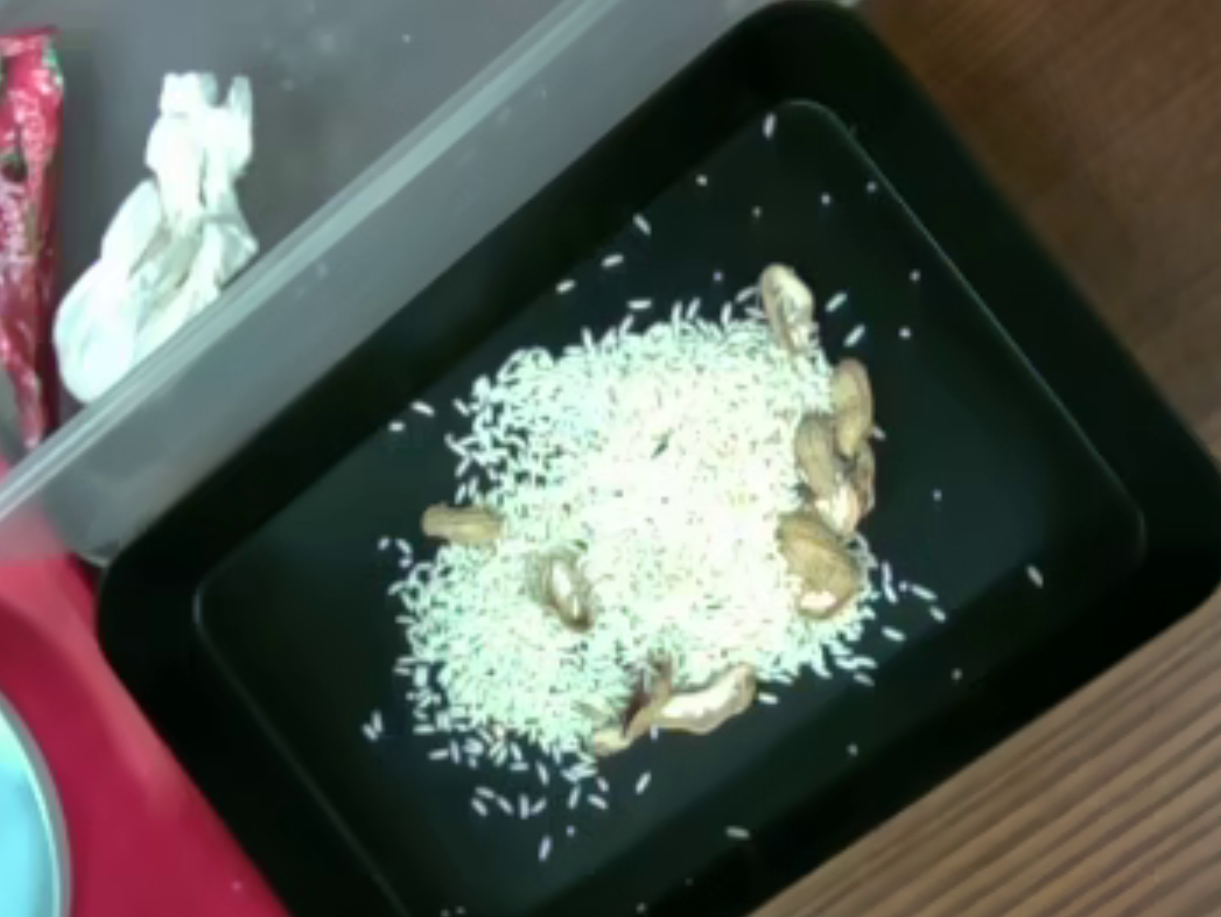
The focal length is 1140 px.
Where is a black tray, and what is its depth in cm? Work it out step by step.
Pixel: (1058, 498)
Edges: (264, 870), (1042, 257)
Size in pixels = √((1042 - 264)² + (870 - 257)²) = 990 px
Actual size ≈ 27.1 cm
Distance from the camera = focal length · actual size / size in pixels = 1140 · 27.1 / 990 = 31.2 cm
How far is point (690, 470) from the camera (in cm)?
32.7
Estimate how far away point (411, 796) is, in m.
0.353
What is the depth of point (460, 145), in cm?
25.2
